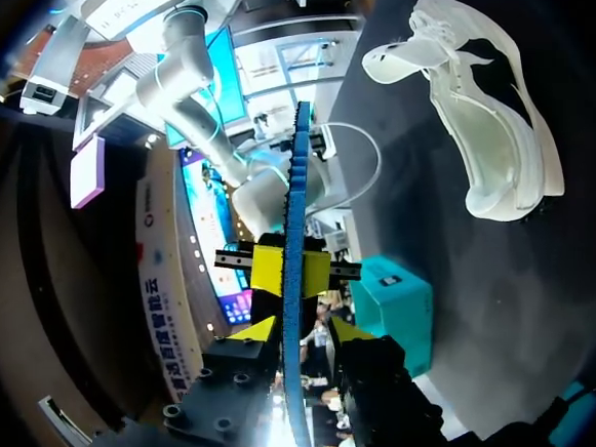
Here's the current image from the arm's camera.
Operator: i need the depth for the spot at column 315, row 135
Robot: The camera is 334.9 cm from the spot at column 315, row 135.
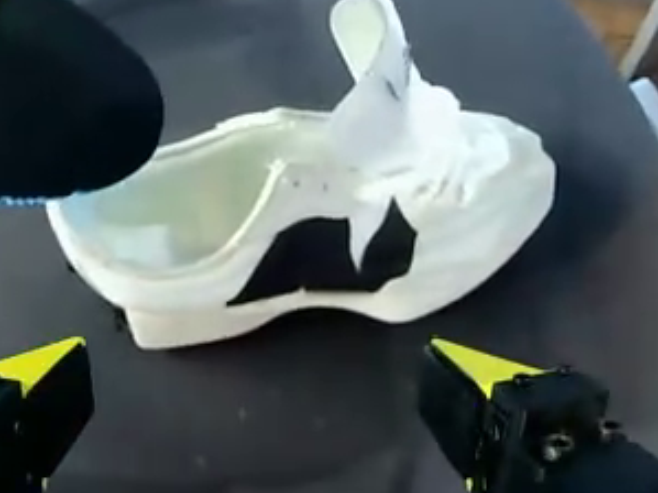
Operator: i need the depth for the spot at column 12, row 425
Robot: The camera is 6.3 cm from the spot at column 12, row 425.
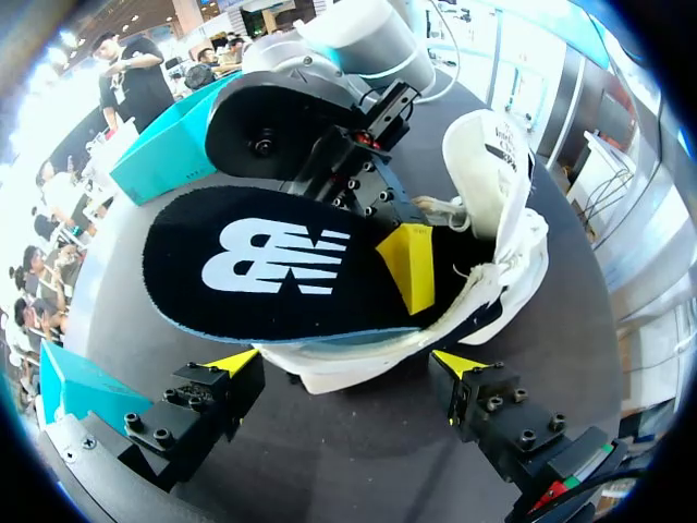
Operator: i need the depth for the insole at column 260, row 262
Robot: The camera is 7.2 cm from the insole at column 260, row 262.
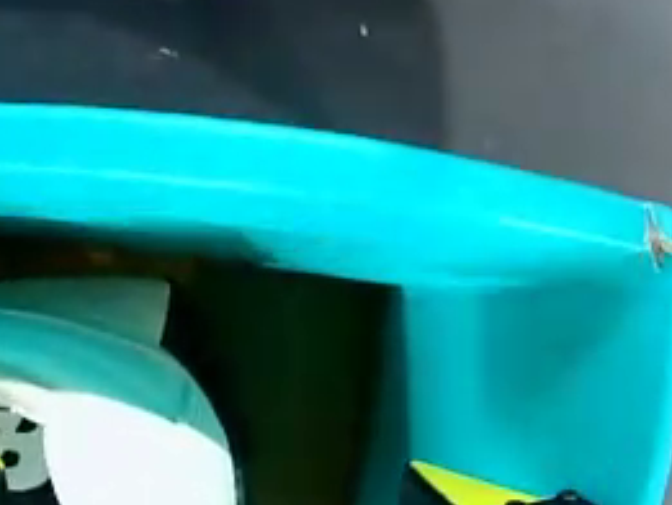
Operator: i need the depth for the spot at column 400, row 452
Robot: The camera is 17.3 cm from the spot at column 400, row 452.
